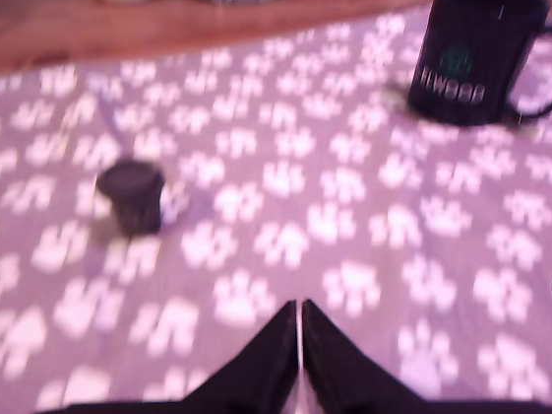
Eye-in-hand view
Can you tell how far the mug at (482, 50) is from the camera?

Approximately 32.4 centimeters.

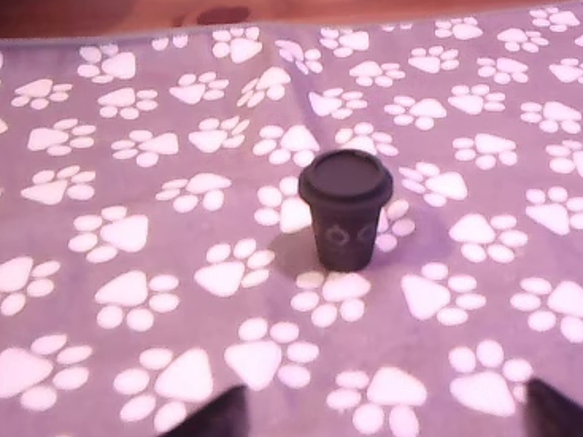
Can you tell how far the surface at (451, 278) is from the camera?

Approximately 28.0 centimeters.

